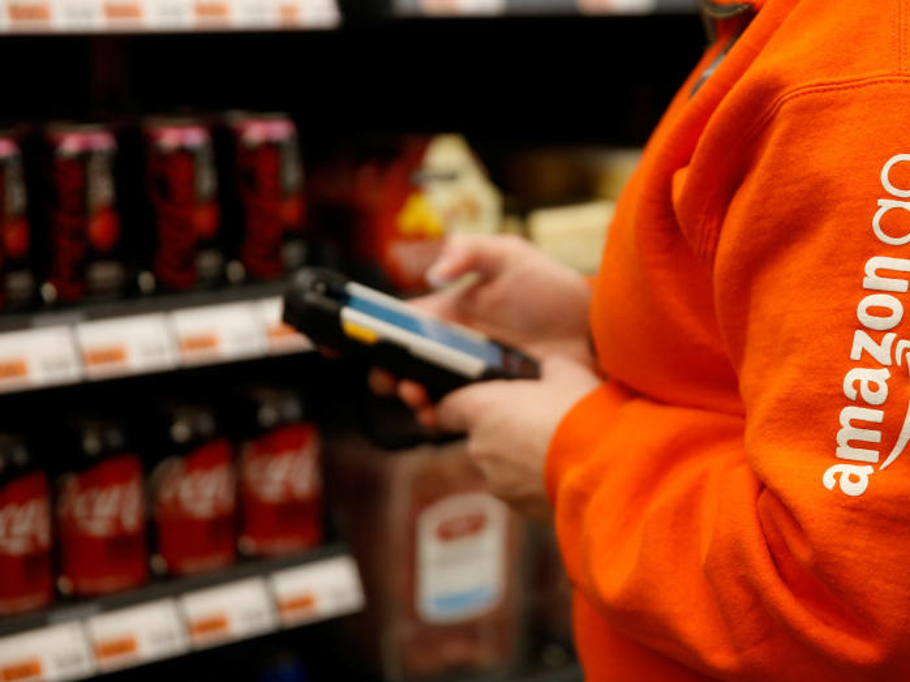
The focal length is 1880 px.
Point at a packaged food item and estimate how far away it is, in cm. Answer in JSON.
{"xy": [429, 561], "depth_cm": 166.4}
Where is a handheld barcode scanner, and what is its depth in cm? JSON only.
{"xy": [395, 335], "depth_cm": 120.4}
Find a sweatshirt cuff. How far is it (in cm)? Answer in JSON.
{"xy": [580, 433], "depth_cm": 106.0}
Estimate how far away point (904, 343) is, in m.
0.901
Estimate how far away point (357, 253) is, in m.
1.673
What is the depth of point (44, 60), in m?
1.723
